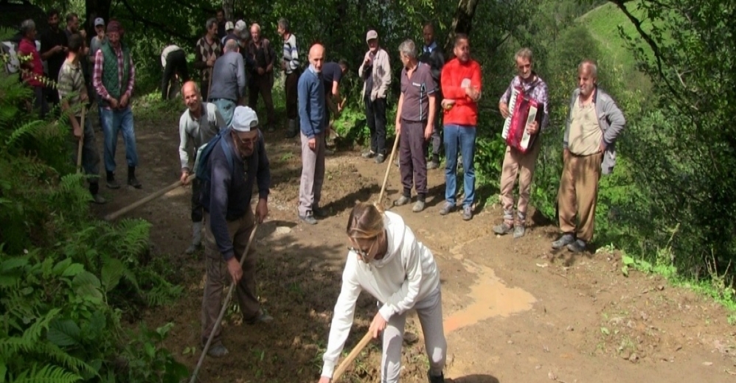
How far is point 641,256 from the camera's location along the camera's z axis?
8.38 m

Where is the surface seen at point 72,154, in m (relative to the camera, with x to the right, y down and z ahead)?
(-3.52, -0.44, 8.66)

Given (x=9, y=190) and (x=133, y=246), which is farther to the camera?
(x=133, y=246)

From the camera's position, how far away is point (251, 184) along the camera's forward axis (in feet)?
18.6

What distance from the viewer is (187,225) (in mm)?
8609

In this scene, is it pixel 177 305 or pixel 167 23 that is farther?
pixel 167 23

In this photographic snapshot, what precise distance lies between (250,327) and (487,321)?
7.24 feet

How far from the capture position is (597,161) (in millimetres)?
7824

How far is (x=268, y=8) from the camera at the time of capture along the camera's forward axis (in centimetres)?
1520

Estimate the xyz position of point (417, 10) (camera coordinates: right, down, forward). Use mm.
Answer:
(848, -3131, 12570)

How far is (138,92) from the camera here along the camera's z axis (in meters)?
17.5

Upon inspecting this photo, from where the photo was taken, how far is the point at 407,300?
179 inches

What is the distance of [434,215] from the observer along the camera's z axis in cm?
931

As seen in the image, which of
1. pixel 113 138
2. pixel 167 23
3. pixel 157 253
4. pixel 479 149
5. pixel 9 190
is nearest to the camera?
pixel 9 190

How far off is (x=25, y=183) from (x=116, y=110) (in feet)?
11.3

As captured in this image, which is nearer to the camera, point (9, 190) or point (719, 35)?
point (9, 190)

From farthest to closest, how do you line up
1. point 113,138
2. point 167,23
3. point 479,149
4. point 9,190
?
point 167,23, point 479,149, point 113,138, point 9,190

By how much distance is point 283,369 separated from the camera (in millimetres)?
5812

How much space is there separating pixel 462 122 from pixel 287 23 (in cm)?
466

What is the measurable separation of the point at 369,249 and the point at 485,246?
14.7ft

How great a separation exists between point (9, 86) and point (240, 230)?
7.14ft

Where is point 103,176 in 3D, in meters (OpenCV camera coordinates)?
(-3.64, -0.21, 10.02)

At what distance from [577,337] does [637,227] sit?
3709 millimetres
